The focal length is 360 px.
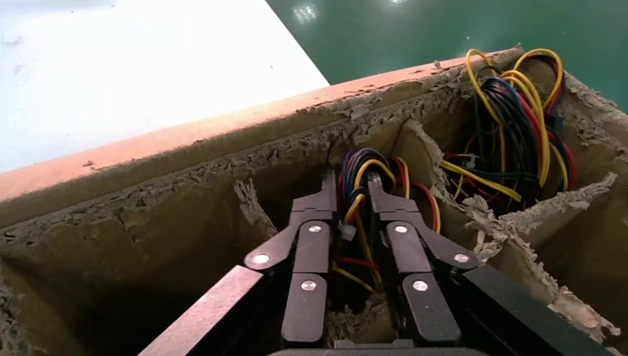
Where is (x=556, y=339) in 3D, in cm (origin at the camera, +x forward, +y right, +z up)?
(7.1, 5.0, -3.3)

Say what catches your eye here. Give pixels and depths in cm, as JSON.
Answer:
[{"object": "ragged dividers", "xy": [251, 210], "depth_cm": 15.5}]

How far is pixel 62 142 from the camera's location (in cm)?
48.1

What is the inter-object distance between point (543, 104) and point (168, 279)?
9.03 inches

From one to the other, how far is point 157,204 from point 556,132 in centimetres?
20.9

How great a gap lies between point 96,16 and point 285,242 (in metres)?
0.706

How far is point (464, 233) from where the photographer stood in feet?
0.537

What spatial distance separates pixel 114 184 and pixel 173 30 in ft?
1.916

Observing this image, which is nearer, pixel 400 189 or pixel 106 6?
pixel 400 189

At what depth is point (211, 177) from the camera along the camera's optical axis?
0.514 feet

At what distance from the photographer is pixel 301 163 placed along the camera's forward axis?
174mm

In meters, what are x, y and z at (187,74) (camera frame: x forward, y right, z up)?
(0.576, -0.201, 0.164)

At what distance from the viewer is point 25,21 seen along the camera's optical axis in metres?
0.606

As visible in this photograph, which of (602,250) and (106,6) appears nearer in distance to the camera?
(602,250)

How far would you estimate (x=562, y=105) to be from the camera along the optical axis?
7.94 inches

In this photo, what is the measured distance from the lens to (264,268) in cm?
9.8

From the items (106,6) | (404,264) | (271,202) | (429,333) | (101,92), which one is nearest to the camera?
(429,333)

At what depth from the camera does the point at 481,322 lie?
0.089 meters
